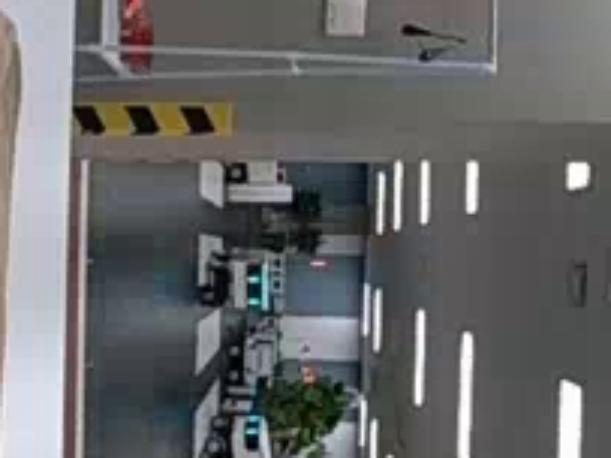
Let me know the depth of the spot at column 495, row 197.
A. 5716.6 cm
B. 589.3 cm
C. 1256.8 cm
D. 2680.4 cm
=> B
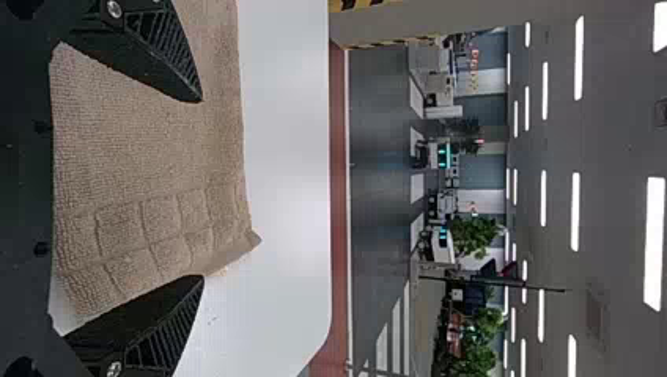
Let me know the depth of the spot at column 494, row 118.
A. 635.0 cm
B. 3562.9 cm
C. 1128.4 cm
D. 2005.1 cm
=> C
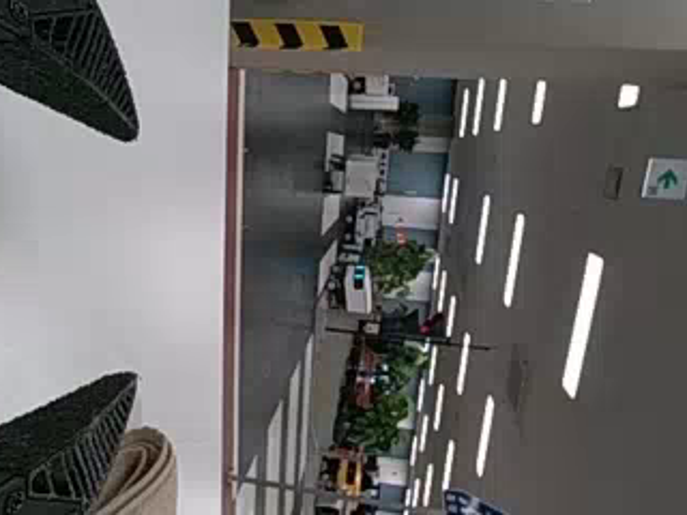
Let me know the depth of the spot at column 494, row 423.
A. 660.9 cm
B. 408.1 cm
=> A
